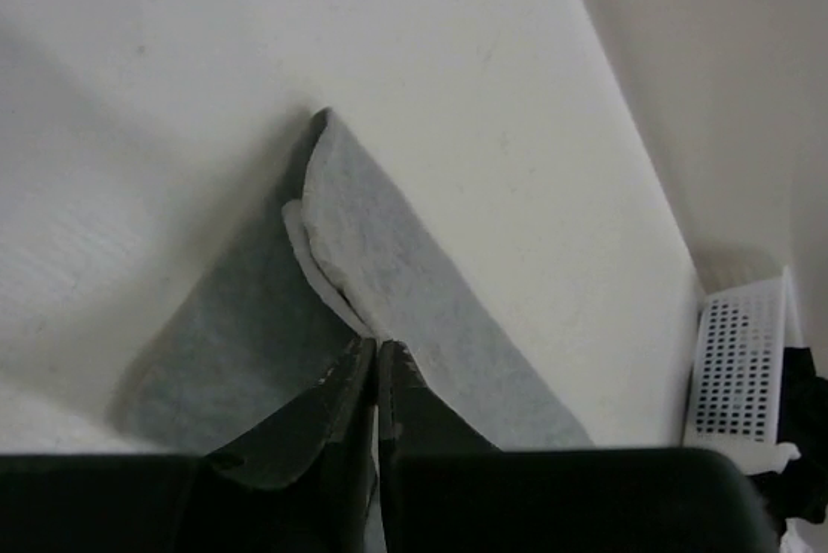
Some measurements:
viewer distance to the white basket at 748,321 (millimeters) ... 746
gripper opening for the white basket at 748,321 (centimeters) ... 11
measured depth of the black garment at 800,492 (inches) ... 26
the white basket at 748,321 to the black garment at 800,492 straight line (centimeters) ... 21
